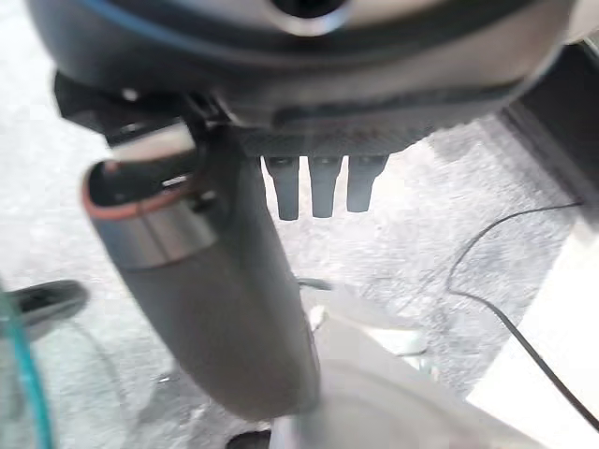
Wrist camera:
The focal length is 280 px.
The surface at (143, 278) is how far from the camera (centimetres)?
5.3 centimetres.
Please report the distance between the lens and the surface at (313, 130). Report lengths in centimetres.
6.3 centimetres.
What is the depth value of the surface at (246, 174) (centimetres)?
6.1 centimetres.
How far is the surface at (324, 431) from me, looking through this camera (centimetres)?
11.0 centimetres.
